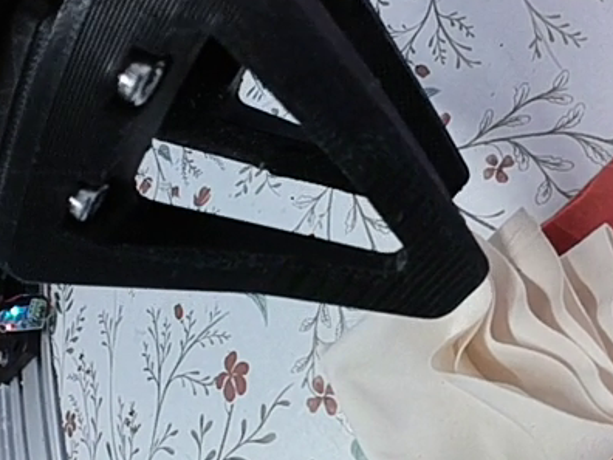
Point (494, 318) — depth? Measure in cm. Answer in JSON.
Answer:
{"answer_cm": 12.3}
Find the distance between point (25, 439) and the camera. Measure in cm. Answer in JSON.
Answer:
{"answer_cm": 29.3}
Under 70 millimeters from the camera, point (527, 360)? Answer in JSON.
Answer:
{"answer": false}
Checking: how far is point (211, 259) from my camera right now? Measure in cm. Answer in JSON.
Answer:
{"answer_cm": 8.4}
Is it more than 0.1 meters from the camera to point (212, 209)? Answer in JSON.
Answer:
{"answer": true}
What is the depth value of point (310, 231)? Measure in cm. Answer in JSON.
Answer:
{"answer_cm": 21.7}
